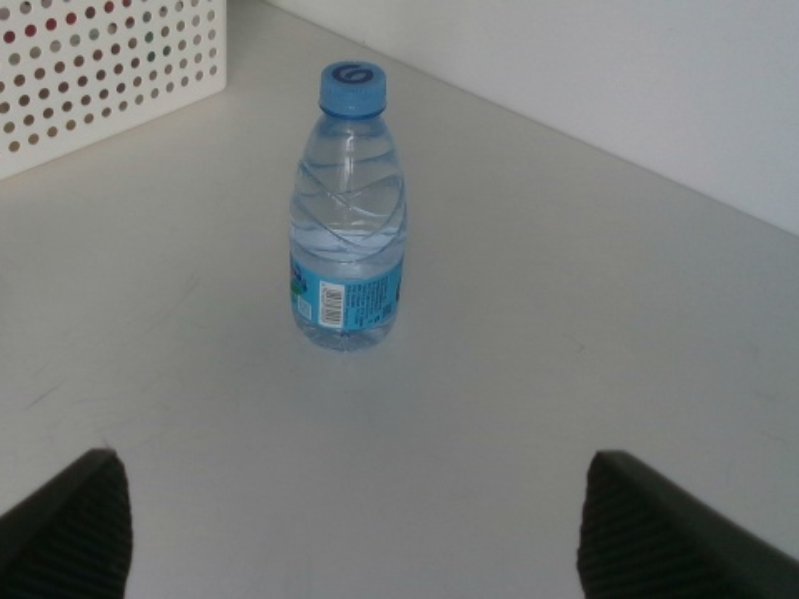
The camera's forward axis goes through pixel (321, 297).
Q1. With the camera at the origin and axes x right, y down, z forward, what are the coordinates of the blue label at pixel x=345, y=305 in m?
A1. (0.014, 0.005, 0.426)

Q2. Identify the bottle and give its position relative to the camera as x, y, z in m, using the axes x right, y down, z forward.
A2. (0.014, -0.050, 0.384)

